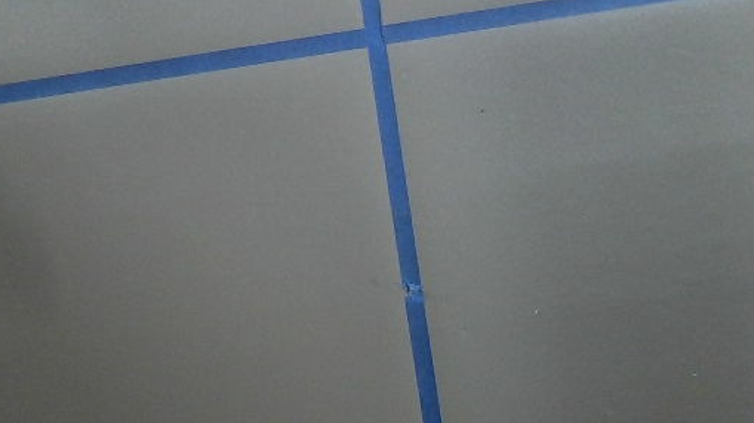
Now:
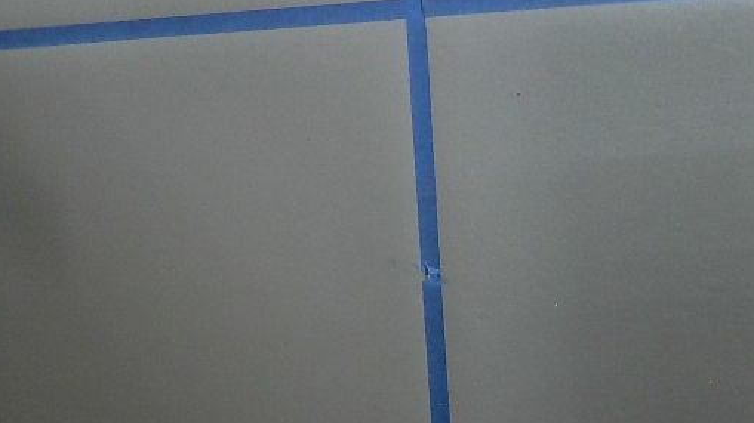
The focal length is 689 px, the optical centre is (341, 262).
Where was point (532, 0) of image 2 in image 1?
[488, 20]
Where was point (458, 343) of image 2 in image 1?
[444, 356]
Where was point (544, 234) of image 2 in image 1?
[519, 243]
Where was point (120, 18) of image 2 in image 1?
[93, 68]
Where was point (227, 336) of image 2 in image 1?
[219, 367]
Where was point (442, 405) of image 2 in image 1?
[434, 418]
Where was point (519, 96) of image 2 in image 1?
[483, 113]
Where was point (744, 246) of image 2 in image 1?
[714, 239]
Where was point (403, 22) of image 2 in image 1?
[365, 51]
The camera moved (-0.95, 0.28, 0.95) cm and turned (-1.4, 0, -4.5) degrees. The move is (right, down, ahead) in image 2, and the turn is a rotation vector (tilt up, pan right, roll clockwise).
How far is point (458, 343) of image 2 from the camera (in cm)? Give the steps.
In image 1: (444, 356)
Lens distortion: small
Without the rotation = (444, 356) rotated by (1.4, 0, 4.5) degrees = (437, 347)
Disparity in x = 437 - 458 = -21 px
Pixels from centre = 437 - 341 = 96 px
Depth = (focal length * move right - pixels from centre * move ahead) / disparity = (689 * (-0.95) - 96 * 0.95) / (-21) = (-654.55 - 91.2) / (-21) = -745.75 / (-21) = 35.5 cm
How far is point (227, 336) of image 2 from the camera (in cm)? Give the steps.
In image 1: (219, 367)
Lens distortion: small
Without the rotation = (219, 367) rotated by (1.4, 0, 4.5) degrees = (212, 340)
Disparity in x = 212 - 227 = -15 px
Pixels from centre = 212 - 341 = -129 px
Depth = (focal length * move right - pixels from centre * move ahead) / disparity = (689 * (-0.95) - (-129) * 0.95) / (-15) = (-654.55 - (-122.55)) / (-15) = -532 / (-15) = 35.5 cm
